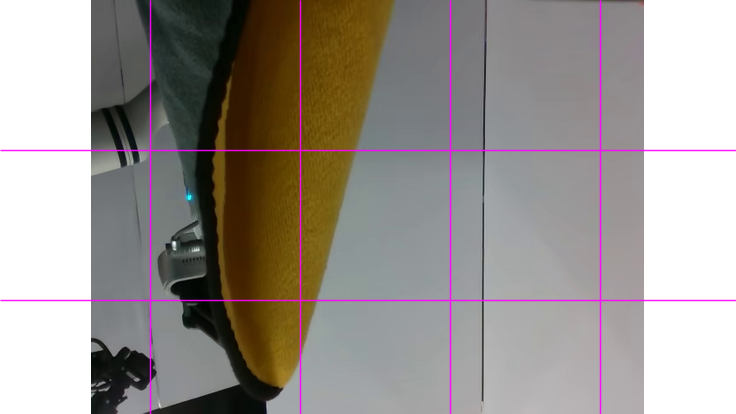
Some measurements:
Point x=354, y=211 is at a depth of 34.4 inches.
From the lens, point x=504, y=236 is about 33.0 inches away.
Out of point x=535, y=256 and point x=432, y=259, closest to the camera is point x=535, y=256.
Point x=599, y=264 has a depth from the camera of 25.8 inches.
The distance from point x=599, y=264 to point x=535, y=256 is 4.8 inches.
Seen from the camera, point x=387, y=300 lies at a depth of 35.4 inches.
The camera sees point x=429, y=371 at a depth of 36.0 inches.
